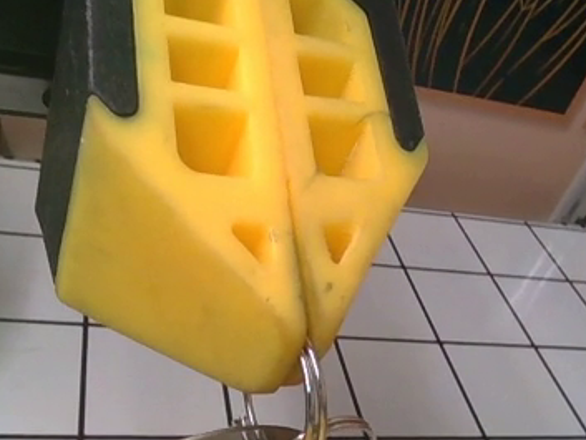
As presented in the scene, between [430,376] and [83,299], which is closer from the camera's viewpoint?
[83,299]

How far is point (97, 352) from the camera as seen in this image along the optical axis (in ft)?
1.509

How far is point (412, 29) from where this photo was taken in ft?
2.314

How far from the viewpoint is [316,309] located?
0.083 metres

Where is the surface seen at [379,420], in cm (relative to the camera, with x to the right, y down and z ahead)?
(6.4, 15.0, 48.2)

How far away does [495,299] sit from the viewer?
65.1cm

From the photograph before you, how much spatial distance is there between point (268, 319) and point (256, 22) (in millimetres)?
44

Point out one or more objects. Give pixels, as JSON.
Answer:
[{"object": "thin silvery keyring", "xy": [309, 399]}]

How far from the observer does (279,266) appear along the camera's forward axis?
8.1 centimetres

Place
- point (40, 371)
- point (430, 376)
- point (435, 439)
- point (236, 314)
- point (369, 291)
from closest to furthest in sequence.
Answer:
point (236, 314) → point (40, 371) → point (435, 439) → point (430, 376) → point (369, 291)

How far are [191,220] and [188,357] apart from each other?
0.071 feet

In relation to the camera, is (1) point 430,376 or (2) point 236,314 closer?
(2) point 236,314

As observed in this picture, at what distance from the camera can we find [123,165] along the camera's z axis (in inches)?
3.08

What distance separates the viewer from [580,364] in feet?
1.982

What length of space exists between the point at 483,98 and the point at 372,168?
28.26 inches

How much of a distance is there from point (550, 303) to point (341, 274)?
0.644 metres

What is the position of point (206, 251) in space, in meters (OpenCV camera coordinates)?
(-0.010, 0.004, 0.078)

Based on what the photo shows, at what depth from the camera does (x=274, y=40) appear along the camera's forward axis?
0.317 feet
